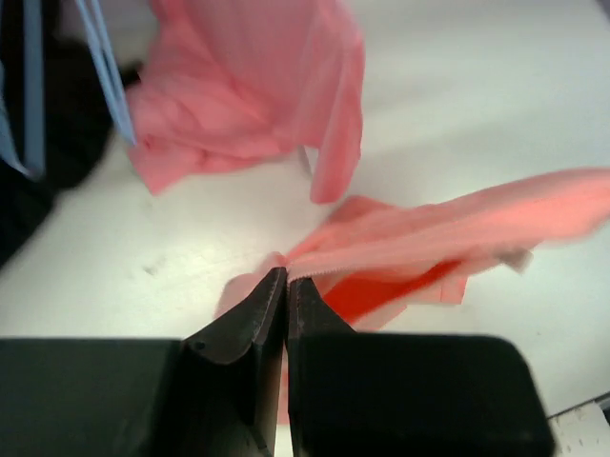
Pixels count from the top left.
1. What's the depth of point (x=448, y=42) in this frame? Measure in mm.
581mm
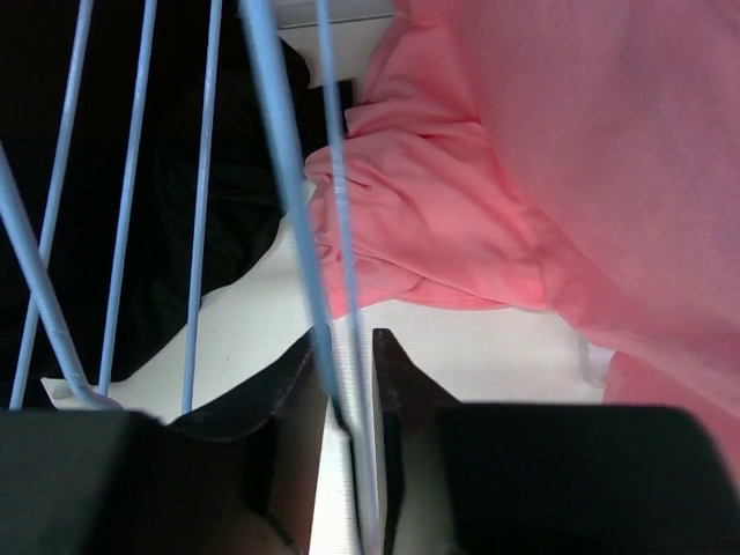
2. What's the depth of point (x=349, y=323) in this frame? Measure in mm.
408mm
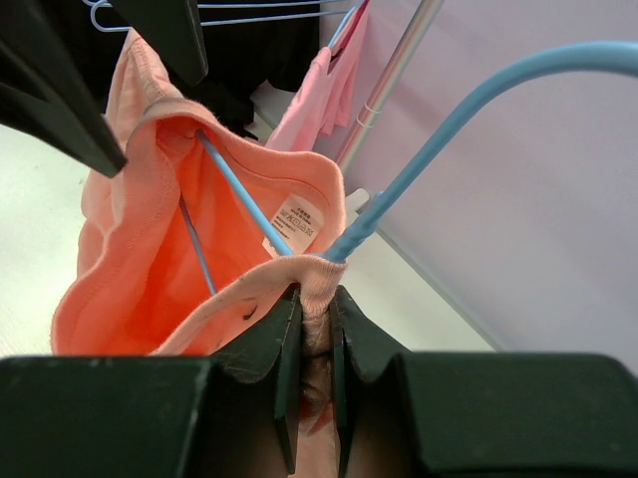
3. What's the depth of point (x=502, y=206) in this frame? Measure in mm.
629mm
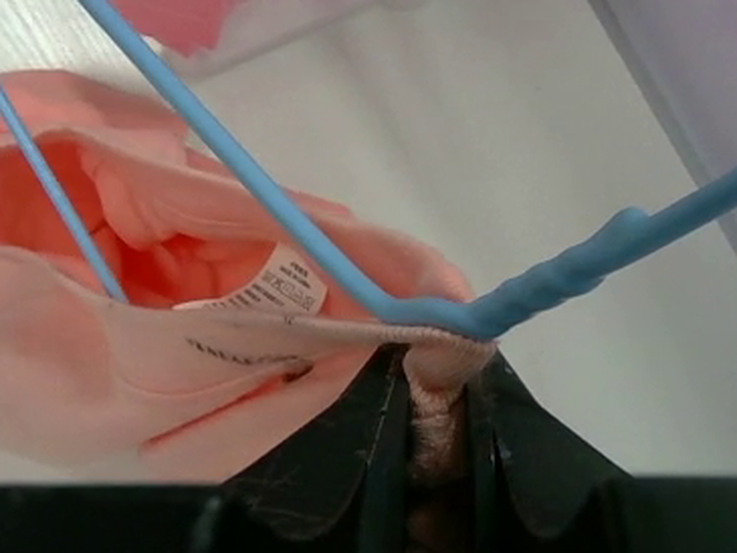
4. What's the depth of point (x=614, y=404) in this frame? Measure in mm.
594mm
